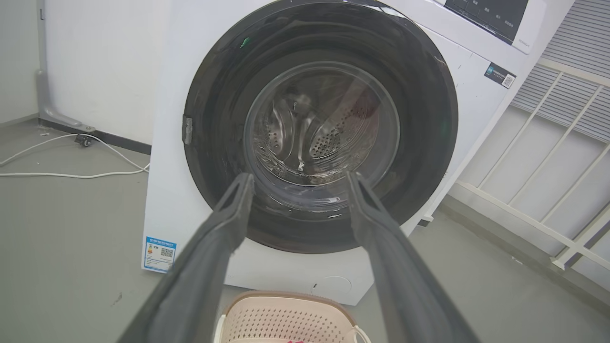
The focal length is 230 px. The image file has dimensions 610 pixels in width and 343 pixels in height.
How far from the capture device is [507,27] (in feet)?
1.285

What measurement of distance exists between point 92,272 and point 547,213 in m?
2.225

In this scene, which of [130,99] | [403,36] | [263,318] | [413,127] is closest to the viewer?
[403,36]

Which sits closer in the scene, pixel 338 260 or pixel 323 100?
pixel 323 100

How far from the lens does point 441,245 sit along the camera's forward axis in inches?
48.83

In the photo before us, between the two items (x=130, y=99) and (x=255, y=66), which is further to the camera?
(x=130, y=99)

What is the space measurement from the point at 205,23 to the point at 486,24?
0.468 m

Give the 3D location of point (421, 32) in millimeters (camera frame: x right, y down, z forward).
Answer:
(177, -198, 345)

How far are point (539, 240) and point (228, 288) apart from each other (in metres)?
1.934

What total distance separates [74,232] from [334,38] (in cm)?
84.0

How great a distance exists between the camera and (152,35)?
0.856 metres

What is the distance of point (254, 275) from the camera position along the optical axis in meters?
0.614

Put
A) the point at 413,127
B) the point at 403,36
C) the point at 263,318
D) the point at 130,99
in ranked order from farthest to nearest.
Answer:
the point at 130,99 → the point at 263,318 → the point at 413,127 → the point at 403,36

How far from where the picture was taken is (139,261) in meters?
0.629

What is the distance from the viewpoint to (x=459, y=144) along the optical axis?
0.477 m

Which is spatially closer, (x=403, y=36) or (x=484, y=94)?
(x=403, y=36)

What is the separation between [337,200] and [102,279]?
610mm

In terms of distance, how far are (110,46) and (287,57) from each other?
2.959 ft

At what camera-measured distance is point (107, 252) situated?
0.617m

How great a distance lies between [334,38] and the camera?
360mm

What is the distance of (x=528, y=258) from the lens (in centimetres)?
145.4

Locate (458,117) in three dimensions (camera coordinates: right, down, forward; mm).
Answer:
(303, -91, 452)

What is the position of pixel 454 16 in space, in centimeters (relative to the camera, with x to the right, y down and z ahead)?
(25.1, -24.5, 37.8)
